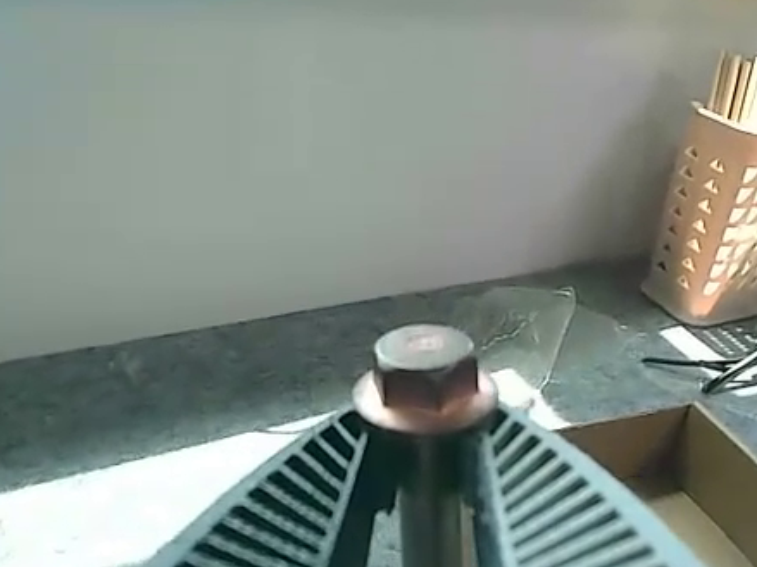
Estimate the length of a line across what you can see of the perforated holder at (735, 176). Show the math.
True span ~ 15.2 cm
Edges: (704, 324), (753, 134)
Span in the image = sqrt((753 - 704)**2 + (324 - 134)**2) = 196 px
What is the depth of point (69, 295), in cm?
46.0
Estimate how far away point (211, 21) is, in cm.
42.7
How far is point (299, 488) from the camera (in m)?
0.10
